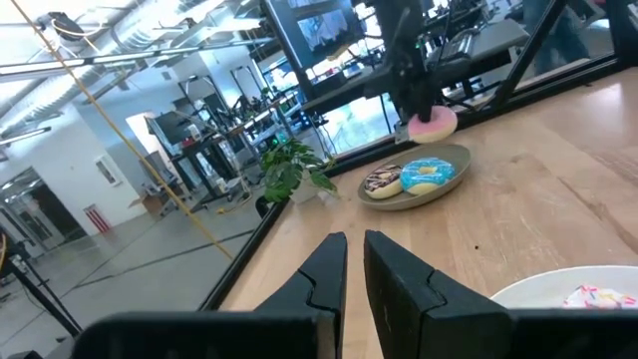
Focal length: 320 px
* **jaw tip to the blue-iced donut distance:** 41.4 cm
